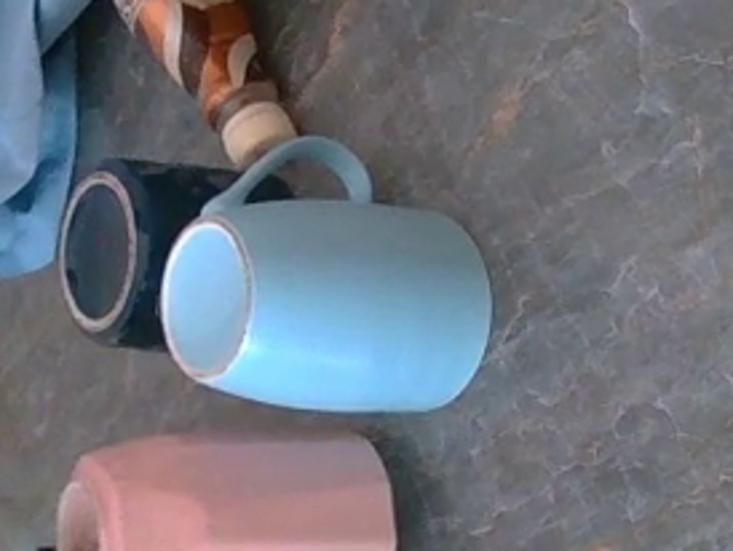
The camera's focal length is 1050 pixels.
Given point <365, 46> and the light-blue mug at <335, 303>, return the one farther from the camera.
Point <365, 46>.

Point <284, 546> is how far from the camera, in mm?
379 mm.

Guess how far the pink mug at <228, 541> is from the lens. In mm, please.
365 mm.

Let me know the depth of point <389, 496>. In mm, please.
410 mm.

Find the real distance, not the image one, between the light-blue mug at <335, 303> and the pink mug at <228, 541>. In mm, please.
93 mm.

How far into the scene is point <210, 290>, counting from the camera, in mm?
370 mm.

